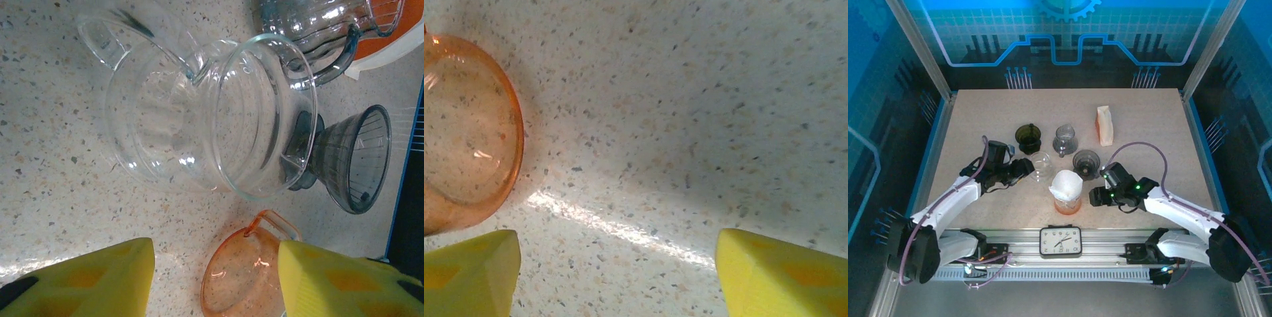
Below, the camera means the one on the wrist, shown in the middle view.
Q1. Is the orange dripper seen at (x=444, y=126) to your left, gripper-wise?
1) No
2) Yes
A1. 2) Yes

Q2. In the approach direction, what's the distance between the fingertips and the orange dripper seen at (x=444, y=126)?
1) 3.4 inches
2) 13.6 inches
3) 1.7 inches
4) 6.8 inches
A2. 1) 3.4 inches

